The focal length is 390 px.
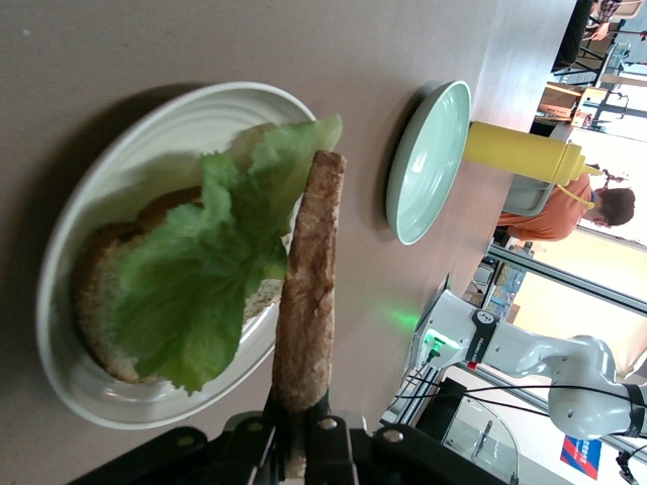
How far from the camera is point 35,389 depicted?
0.181m

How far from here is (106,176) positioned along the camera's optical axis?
0.530 feet

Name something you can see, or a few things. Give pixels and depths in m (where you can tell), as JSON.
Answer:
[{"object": "plate", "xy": [152, 132]}, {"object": "held slice", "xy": [311, 272], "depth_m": 0.136}, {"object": "lettuce", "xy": [192, 284], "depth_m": 0.182}, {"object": "bottom bread slice", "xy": [96, 303], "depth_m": 0.171}]

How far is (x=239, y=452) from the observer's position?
0.102 meters

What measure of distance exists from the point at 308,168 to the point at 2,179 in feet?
0.397

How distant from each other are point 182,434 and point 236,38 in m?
0.186

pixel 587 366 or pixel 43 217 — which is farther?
pixel 587 366

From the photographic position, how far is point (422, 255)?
0.695 metres

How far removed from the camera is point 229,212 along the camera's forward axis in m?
0.179

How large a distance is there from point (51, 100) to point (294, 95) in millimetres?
145

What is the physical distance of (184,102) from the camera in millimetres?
164

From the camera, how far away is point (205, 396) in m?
0.257

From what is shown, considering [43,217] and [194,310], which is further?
[194,310]

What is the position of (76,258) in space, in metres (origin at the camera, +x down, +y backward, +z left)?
(0.005, -0.165, 0.106)

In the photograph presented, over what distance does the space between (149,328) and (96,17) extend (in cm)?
13.0

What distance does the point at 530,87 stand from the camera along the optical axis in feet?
3.298

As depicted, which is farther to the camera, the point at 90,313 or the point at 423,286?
the point at 423,286

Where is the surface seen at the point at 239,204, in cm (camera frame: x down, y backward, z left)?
(-2.0, -18.5, 4.1)
